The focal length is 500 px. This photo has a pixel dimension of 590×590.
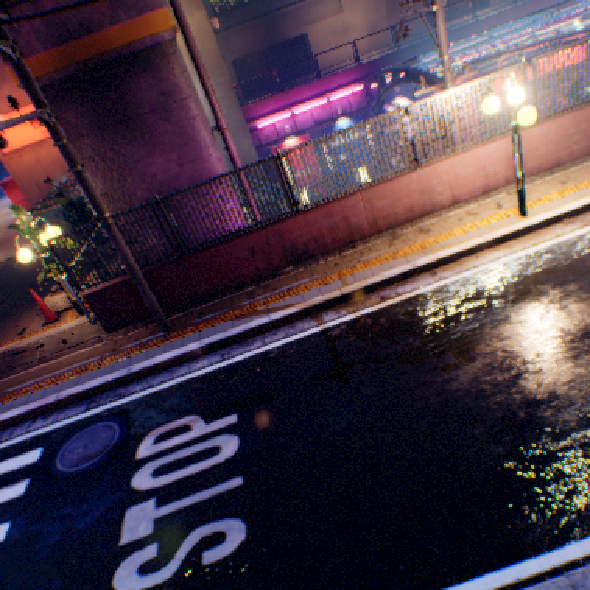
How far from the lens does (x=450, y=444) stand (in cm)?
543

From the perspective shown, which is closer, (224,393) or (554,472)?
(554,472)

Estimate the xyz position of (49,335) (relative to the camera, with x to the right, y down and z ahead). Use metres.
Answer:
(-5.48, 0.97, 11.39)

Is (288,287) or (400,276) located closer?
(400,276)

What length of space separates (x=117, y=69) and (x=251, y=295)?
200 inches

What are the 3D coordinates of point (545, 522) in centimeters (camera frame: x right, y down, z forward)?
(230, 209, 426)

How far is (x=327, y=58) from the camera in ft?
164

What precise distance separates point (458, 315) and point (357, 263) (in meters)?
2.81

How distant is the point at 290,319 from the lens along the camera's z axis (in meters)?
9.09

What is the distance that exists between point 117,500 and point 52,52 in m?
8.42

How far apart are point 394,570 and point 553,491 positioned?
171cm

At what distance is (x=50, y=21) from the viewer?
393 inches

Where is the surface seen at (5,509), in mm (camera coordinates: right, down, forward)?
(-4175, 3135, 7095)

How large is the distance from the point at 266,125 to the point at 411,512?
97.3 feet

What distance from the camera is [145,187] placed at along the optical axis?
11398 millimetres

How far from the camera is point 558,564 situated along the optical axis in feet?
12.8

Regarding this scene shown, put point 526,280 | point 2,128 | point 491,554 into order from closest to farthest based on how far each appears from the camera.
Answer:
1. point 491,554
2. point 2,128
3. point 526,280

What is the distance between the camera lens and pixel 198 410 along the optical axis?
7687 mm

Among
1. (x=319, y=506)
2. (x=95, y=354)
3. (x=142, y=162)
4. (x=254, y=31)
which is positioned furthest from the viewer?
(x=254, y=31)

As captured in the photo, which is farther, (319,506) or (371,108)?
(371,108)

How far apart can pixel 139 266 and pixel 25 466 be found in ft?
13.9

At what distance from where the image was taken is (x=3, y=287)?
1683 cm

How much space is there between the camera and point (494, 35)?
25039 mm
